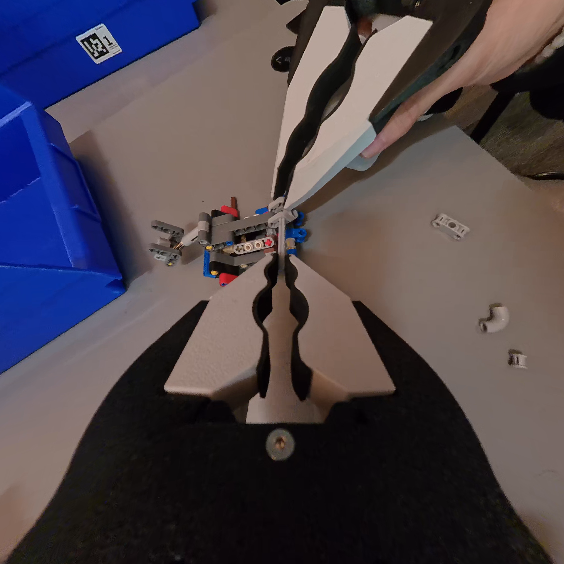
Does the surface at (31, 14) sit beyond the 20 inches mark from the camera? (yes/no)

No.

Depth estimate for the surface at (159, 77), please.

12.7 inches.

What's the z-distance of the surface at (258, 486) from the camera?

1.7 inches.

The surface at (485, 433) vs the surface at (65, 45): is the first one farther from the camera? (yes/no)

No.

